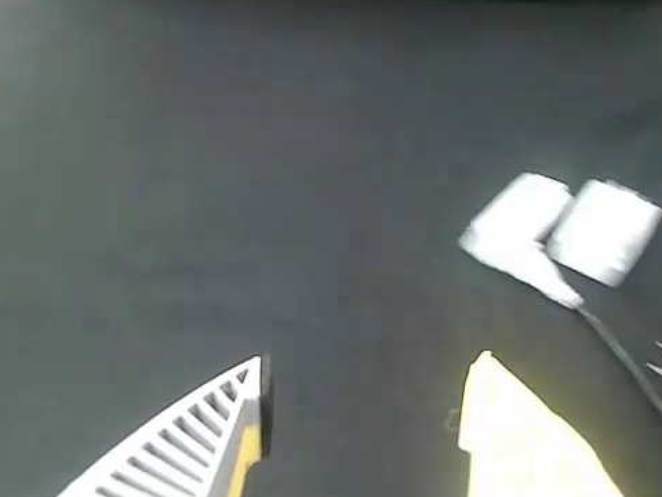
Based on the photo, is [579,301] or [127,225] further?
[127,225]

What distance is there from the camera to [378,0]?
0.461 metres

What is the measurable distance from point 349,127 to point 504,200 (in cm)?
10.8

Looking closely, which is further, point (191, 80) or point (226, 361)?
point (191, 80)

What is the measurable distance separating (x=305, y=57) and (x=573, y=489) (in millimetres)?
392

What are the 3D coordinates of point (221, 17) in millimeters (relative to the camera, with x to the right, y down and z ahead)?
(-82, -171, 469)

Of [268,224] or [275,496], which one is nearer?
[275,496]

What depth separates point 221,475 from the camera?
0.095 meters

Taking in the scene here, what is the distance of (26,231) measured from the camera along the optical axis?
38.9cm

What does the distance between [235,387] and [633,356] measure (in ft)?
0.865

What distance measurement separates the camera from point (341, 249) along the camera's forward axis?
36.1 cm

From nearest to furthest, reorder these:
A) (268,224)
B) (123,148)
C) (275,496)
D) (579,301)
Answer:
1. (275,496)
2. (579,301)
3. (268,224)
4. (123,148)

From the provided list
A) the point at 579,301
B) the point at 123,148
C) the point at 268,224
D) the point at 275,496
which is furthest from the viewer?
the point at 123,148

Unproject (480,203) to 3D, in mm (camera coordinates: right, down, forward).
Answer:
(86, -26, 367)

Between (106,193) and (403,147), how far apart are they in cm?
19.1

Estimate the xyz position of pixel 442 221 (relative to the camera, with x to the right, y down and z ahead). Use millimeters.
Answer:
(64, -15, 364)

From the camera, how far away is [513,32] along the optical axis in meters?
0.433

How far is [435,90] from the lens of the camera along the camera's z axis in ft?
1.358

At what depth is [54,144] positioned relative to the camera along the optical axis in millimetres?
424

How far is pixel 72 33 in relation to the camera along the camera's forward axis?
18.77 inches

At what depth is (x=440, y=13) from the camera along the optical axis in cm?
44.9

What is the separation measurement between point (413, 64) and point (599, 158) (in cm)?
13.4
